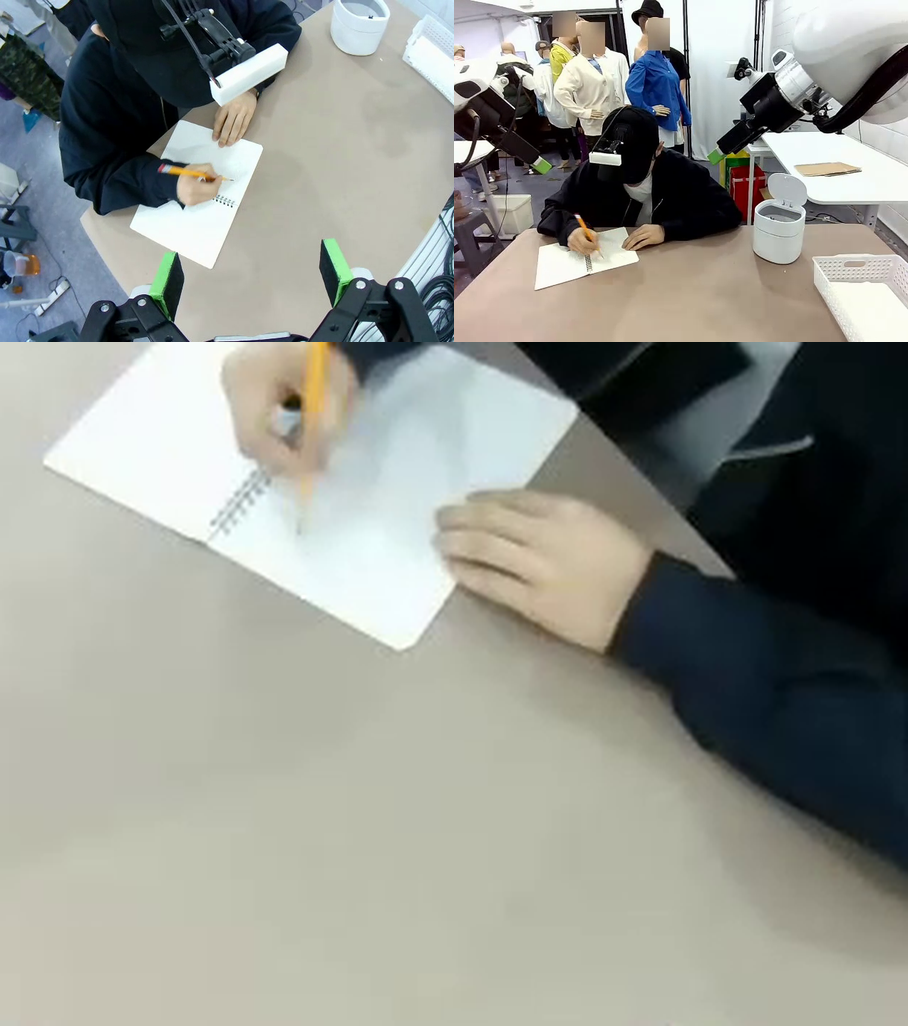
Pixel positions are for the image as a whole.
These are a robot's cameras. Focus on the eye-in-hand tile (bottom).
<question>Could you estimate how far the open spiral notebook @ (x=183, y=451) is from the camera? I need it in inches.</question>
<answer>The open spiral notebook @ (x=183, y=451) sits about 25.5 in away.</answer>
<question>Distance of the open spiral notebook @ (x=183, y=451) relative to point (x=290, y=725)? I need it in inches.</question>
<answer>Somewhere around 8.2 in.</answer>
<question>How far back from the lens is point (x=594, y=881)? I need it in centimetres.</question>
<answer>It's about 52.5 cm away.</answer>
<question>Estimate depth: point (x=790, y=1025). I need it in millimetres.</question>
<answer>It's about 492 mm away.</answer>
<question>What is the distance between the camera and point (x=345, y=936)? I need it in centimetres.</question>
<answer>Approximately 51.2 cm.</answer>
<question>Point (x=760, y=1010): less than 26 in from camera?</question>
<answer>Yes.</answer>
